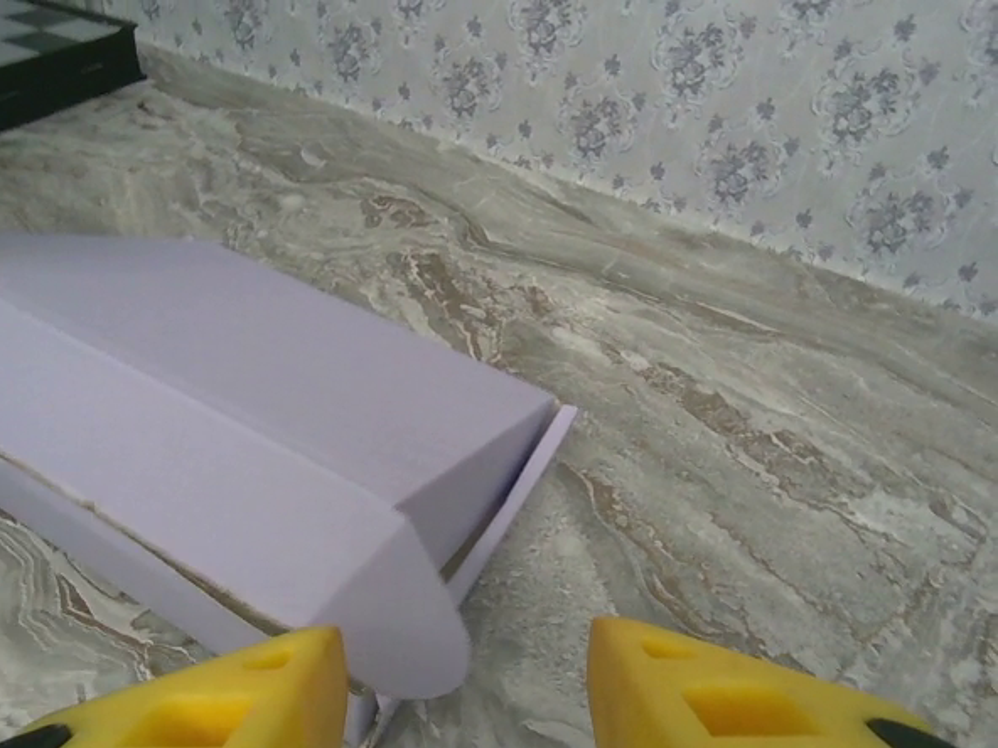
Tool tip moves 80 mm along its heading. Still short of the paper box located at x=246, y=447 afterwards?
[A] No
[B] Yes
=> A
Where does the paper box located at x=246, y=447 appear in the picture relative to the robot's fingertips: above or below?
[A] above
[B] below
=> A
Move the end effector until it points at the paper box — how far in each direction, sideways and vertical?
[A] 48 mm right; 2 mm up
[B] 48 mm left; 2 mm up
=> B
